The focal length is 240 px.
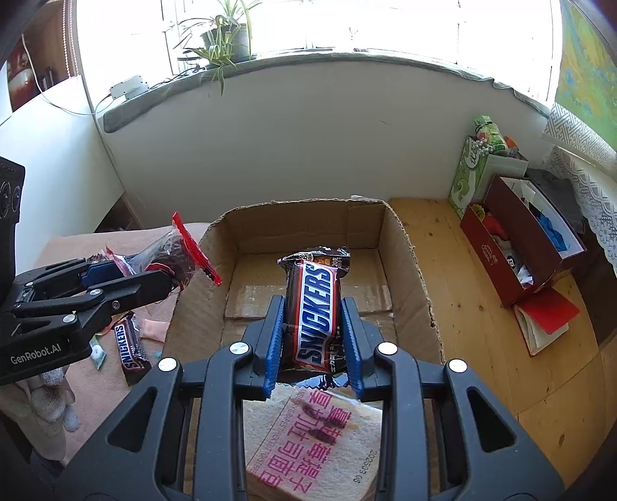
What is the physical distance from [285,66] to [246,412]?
2.053ft

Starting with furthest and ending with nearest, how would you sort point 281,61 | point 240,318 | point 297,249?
point 281,61, point 297,249, point 240,318

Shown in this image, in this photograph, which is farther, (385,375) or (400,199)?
(400,199)

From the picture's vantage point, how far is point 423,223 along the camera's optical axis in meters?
0.647

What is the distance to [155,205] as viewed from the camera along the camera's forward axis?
29.91 inches

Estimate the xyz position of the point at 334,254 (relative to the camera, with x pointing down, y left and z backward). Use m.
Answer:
(0.007, -0.014, -0.135)

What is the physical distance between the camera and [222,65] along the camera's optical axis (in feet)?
1.144

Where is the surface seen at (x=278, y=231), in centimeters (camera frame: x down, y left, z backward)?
(-1.2, 3.3, -24.4)

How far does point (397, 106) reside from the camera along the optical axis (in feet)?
1.688

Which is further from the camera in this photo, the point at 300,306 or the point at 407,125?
the point at 407,125

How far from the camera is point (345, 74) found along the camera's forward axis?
46.4 centimetres

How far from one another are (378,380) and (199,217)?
85.9 cm

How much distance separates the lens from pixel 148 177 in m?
0.667

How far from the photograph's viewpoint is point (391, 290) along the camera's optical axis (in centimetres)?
20.4

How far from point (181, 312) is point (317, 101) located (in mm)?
558

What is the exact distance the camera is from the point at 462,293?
1.571 feet

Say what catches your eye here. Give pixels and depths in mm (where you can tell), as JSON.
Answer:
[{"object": "green carton", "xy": [476, 166], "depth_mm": 525}, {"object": "red box", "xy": [516, 247]}, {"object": "wrapped bread packet", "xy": [312, 443], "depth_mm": 100}]

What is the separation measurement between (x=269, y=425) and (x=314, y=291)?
0.294 ft
